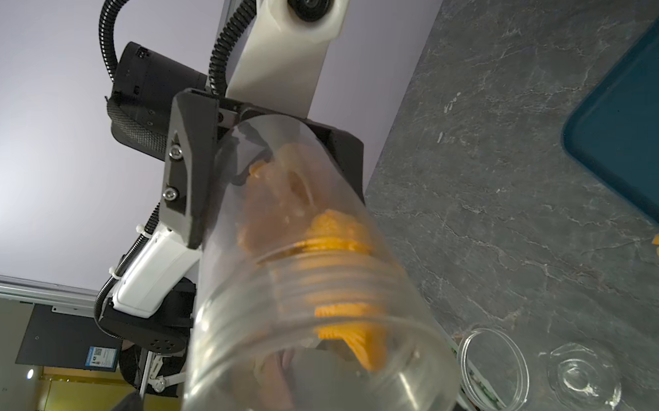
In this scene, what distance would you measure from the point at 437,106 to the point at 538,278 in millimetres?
331

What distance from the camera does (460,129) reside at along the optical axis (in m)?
0.568

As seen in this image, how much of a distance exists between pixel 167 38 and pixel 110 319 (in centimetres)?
46.8

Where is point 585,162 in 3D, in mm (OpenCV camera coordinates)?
(263, -40, 394)

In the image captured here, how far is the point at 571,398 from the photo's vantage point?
349 mm

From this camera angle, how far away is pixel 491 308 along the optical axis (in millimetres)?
445

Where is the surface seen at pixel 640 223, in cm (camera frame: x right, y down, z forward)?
(27.5, 1.7, 34.1)

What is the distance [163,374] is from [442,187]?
0.490 metres

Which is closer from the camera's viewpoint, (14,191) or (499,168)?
(499,168)

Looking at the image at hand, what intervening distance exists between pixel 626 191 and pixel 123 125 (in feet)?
1.433

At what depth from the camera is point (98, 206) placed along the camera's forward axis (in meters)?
0.629

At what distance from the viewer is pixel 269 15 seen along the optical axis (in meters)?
0.157

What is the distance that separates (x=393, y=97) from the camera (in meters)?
0.740

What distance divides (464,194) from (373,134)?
0.280 metres

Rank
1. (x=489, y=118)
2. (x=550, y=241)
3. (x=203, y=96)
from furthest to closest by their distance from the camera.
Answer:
(x=489, y=118) → (x=550, y=241) → (x=203, y=96)

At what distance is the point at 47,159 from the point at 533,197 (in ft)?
2.594

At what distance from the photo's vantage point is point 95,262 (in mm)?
660

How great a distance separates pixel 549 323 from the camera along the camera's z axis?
0.384m

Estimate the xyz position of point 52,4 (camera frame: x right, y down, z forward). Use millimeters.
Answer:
(-459, -311, 510)

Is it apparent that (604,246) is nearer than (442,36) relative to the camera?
Yes

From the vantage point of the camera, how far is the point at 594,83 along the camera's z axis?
1.344ft

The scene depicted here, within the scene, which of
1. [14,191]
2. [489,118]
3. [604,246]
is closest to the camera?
[604,246]

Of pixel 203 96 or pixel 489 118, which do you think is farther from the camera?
pixel 489 118
